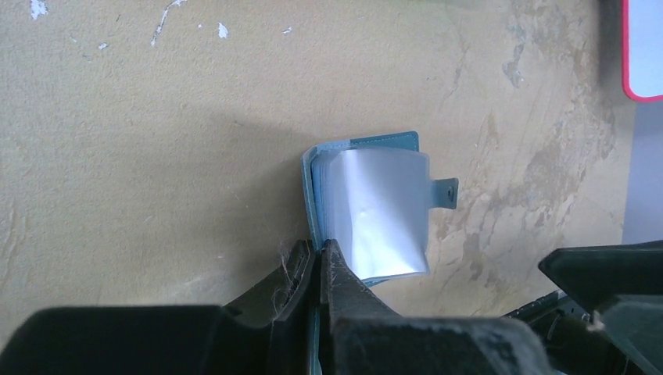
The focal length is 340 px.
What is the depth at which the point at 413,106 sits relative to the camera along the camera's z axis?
248 millimetres

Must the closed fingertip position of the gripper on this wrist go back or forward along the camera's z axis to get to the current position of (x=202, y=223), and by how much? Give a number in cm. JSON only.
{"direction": "forward", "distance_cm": 2.4}

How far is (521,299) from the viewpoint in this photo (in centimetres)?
37.2

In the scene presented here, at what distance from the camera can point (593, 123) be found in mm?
429

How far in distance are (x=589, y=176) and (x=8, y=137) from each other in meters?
0.56

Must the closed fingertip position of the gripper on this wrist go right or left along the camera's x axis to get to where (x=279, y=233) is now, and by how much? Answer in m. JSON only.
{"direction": "left", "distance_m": 0.026}

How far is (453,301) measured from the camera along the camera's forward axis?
0.984ft

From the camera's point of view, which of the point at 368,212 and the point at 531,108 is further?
the point at 531,108

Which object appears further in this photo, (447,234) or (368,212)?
(447,234)

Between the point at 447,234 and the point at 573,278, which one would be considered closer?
the point at 573,278

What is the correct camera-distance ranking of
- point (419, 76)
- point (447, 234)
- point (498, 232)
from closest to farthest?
point (419, 76) → point (447, 234) → point (498, 232)

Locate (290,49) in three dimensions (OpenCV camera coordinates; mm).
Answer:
(-26, -80, 190)

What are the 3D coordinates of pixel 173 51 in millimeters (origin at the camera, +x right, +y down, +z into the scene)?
(-77, -65, 157)

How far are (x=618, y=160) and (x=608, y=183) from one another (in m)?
0.04

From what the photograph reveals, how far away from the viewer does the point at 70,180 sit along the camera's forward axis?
0.14 m

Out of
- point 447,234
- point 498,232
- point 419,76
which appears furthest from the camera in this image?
point 498,232

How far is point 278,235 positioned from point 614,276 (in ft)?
0.54

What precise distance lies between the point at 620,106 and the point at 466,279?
38.6 cm

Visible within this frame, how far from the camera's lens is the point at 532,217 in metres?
0.36

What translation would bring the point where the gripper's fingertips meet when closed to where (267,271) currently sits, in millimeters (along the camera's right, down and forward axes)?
(-32, 22, 48)

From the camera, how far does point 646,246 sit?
0.489ft

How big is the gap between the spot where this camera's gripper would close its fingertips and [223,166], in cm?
7.0

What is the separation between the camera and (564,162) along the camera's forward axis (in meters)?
0.39

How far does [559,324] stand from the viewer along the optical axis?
1.214 ft

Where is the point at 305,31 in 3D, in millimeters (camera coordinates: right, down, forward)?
(-18, -92, 194)

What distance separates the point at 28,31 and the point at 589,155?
0.54 m

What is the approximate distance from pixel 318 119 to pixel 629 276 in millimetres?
173
